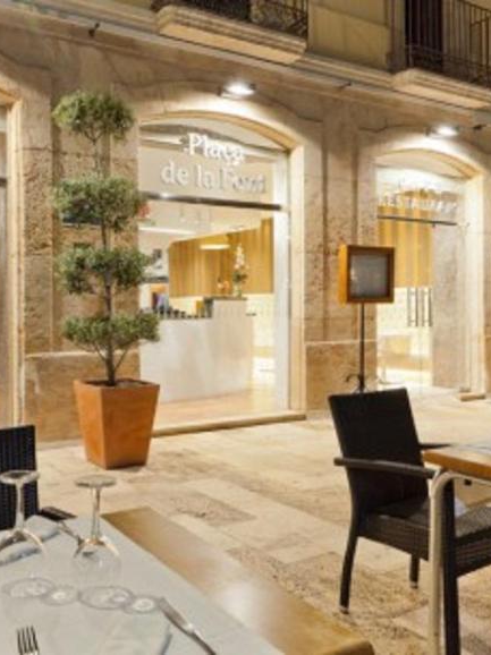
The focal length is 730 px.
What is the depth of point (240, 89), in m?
7.180
